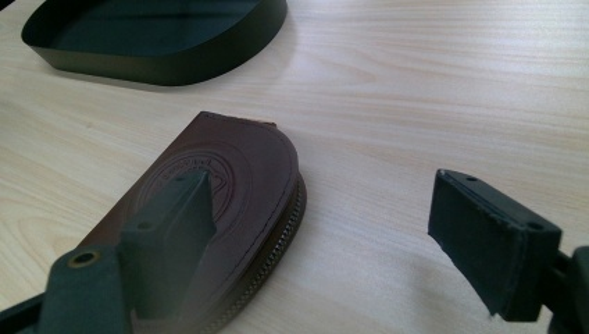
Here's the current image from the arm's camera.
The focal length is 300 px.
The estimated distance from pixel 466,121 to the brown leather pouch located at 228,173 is 13 centimeters.
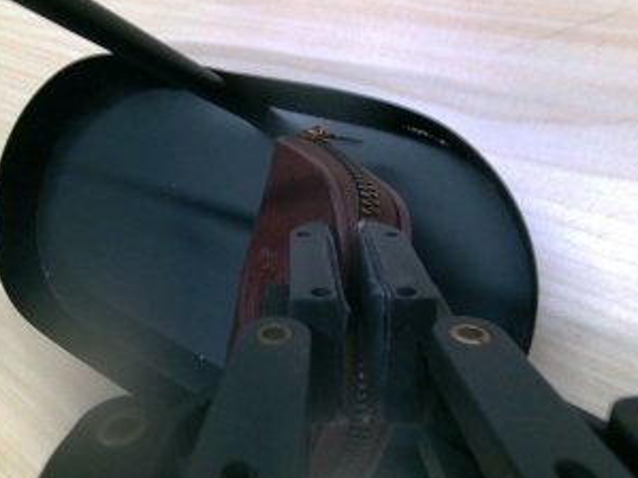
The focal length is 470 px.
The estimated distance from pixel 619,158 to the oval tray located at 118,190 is 24 centimeters.
